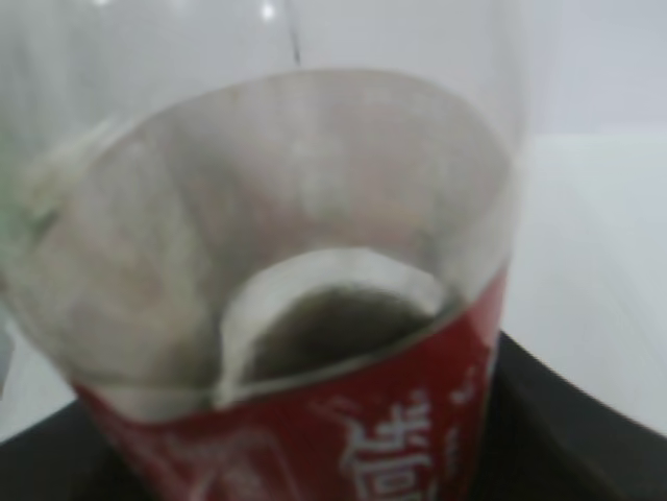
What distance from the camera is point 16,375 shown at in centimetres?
27.7

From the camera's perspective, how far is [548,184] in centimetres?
37.3

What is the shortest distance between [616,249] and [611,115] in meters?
0.145

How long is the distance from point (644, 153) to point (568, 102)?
68 millimetres

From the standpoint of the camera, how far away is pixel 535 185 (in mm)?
373

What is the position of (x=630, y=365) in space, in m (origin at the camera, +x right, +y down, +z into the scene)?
(0.140, 0.064, 0.246)

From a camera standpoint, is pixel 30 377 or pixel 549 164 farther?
pixel 549 164

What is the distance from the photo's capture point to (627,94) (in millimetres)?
391

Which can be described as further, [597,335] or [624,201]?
[624,201]

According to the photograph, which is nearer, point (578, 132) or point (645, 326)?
point (645, 326)

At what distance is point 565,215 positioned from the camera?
34.5 centimetres

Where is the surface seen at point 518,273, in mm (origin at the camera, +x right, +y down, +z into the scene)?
(108, 25, 305)

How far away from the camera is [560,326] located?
0.883 feet

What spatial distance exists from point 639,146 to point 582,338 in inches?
8.38

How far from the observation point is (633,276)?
29.3 centimetres

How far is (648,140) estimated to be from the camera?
405mm

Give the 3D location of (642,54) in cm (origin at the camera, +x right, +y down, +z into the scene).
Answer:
(21.8, -12.5, 36.6)

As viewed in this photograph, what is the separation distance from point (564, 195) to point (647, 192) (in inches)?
2.15

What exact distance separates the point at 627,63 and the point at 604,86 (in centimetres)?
2.1

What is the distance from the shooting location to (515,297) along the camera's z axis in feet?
0.949

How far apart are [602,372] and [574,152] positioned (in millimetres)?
209
